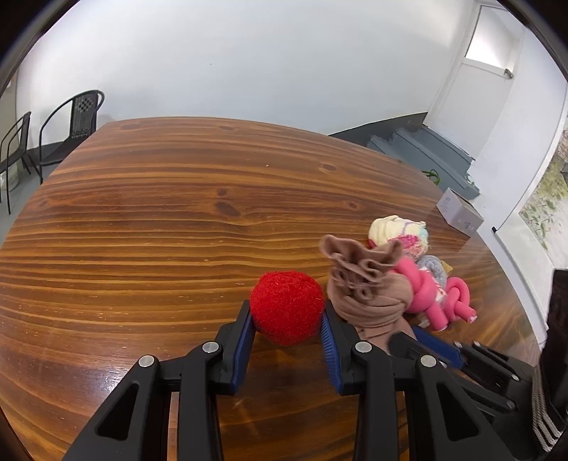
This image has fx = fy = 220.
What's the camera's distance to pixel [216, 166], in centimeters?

27.0 cm

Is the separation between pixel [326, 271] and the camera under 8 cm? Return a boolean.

false

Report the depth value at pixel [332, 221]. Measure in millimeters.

254 mm

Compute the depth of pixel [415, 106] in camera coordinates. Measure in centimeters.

140.1 cm

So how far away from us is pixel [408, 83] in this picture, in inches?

48.7 in

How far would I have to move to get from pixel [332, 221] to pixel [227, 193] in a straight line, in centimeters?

12.6 cm

